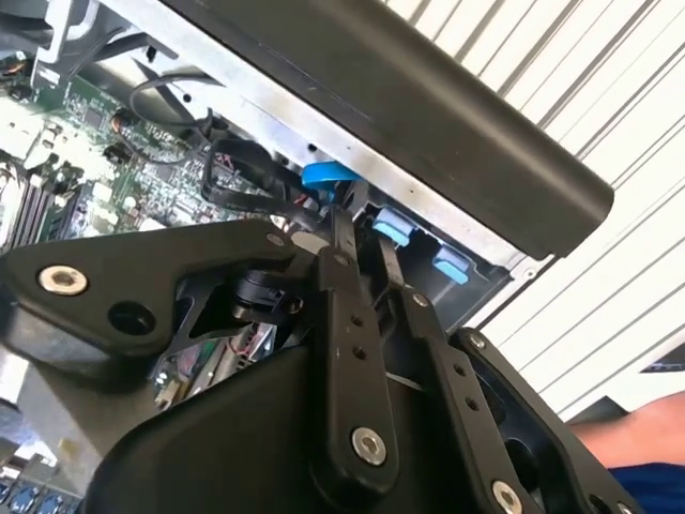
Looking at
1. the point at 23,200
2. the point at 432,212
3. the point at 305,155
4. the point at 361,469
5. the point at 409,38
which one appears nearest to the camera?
the point at 361,469

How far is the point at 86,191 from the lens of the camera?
13.13 inches

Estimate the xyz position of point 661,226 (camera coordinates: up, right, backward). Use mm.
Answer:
(22, 252, -329)

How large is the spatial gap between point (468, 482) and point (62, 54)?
0.19 m

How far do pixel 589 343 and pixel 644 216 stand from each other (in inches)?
5.23

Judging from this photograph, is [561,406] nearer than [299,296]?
No

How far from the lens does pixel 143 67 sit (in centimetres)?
28.7

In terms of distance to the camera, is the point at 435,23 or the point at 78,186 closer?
the point at 435,23

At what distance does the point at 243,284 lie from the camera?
10.4 cm

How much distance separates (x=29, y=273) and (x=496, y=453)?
8.3 cm

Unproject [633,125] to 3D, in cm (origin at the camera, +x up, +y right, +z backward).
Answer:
(9.0, 20.4, -29.2)

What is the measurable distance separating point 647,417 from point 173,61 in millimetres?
684

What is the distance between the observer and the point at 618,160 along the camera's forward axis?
0.30 meters

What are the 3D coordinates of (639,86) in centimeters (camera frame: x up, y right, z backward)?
(11.3, 19.9, -27.9)

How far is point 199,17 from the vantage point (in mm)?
132

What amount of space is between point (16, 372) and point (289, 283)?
0.191 ft

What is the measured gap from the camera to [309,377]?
83mm

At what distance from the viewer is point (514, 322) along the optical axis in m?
0.39

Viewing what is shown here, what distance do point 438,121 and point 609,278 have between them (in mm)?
297

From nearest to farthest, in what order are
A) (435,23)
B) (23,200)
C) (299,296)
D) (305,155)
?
(299,296) < (305,155) < (435,23) < (23,200)

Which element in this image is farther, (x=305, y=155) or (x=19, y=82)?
(x=19, y=82)

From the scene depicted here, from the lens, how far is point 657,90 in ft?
0.92

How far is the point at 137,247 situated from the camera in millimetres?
83
